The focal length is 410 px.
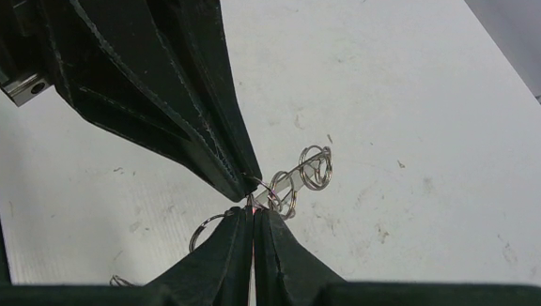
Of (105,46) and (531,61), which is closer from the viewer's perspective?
(105,46)

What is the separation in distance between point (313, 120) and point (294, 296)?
42.8 centimetres

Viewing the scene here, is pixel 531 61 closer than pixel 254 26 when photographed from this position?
No

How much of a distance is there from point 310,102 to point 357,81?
81mm

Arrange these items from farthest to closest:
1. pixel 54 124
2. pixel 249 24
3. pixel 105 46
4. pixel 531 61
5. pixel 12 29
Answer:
pixel 531 61, pixel 249 24, pixel 54 124, pixel 12 29, pixel 105 46

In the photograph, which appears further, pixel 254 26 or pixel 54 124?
pixel 254 26

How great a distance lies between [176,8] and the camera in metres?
0.12

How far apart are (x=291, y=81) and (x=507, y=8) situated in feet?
1.39

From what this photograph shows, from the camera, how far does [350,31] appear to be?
582mm

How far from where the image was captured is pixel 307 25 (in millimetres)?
564

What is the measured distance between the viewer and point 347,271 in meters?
0.41

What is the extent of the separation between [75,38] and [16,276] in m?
0.29

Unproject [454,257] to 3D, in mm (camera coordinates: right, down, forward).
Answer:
(204, 116, 452)

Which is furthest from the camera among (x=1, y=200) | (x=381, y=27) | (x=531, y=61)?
(x=531, y=61)

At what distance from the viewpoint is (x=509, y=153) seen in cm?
54.9

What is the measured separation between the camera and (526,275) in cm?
46.5

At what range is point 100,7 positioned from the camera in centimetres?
10.3

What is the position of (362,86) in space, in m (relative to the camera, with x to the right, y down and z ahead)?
(0.119, -0.086, 0.537)

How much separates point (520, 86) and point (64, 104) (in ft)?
2.06

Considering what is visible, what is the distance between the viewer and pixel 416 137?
1.706 feet

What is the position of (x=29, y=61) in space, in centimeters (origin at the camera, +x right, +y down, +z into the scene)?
(-8.9, -3.4, 14.8)

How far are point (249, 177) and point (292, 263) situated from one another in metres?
0.08

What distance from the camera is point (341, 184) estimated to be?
1.506 feet
